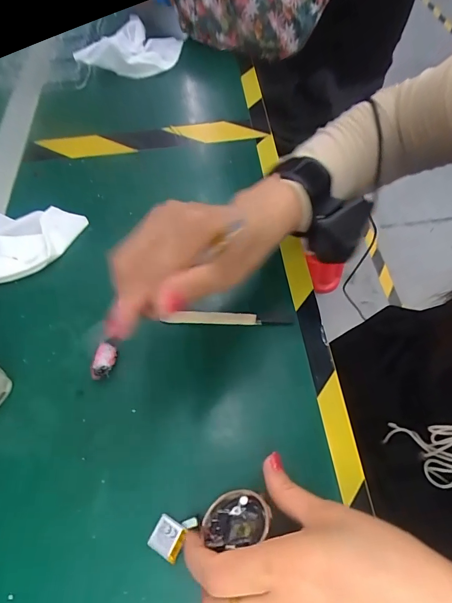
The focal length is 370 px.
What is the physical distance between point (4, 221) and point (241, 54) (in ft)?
1.565

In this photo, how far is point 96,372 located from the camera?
290mm

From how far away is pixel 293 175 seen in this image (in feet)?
0.922

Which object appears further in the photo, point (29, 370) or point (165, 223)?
point (29, 370)

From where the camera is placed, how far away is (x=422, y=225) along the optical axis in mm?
1353

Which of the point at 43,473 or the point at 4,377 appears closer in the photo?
the point at 43,473

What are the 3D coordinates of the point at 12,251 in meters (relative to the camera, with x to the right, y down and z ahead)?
(-0.204, -0.048, 0.357)

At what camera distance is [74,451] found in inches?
10.61

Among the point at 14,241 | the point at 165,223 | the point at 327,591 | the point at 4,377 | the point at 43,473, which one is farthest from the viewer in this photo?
the point at 14,241

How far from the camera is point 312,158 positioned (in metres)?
0.294

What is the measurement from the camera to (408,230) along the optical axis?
4.452 ft

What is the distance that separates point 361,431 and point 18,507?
35.4 cm

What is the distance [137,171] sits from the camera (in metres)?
0.485

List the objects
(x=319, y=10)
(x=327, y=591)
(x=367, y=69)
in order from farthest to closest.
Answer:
1. (x=367, y=69)
2. (x=319, y=10)
3. (x=327, y=591)

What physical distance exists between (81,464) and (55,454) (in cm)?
2.1

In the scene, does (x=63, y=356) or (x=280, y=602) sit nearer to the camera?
(x=280, y=602)

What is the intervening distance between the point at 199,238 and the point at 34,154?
0.334 m

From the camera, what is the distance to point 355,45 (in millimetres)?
613

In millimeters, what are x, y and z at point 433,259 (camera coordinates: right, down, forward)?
(772, -155, 1390)

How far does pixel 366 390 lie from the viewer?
44.7cm

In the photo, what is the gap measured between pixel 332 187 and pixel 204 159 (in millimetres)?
233

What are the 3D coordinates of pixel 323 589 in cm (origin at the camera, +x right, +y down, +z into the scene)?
(4.5, 13.4, 17.4)
